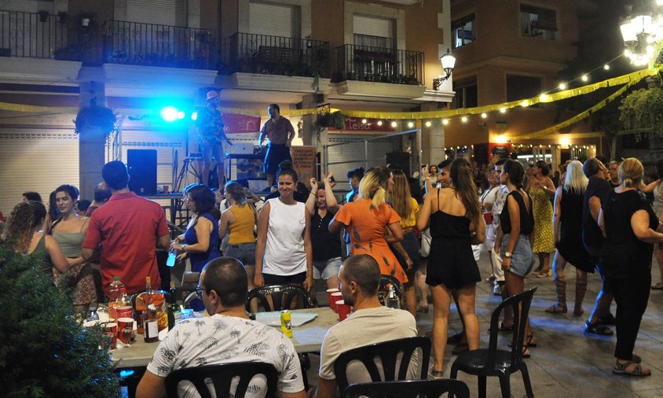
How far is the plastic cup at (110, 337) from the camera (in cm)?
319.3
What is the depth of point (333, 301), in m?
3.848
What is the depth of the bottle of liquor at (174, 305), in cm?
358.1
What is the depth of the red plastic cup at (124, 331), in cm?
323.6
